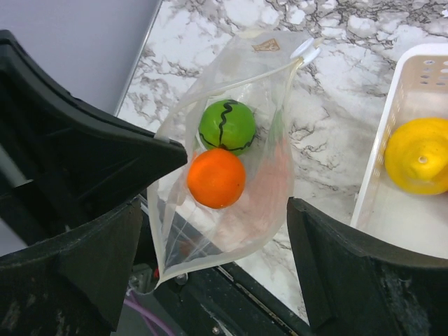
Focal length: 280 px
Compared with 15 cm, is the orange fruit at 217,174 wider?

no

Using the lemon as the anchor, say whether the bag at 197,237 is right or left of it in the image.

left

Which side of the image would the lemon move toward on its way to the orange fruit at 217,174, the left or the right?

left

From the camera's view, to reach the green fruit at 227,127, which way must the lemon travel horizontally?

left

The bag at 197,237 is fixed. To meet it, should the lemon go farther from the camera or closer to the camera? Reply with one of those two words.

farther

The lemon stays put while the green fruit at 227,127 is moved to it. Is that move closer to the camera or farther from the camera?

closer

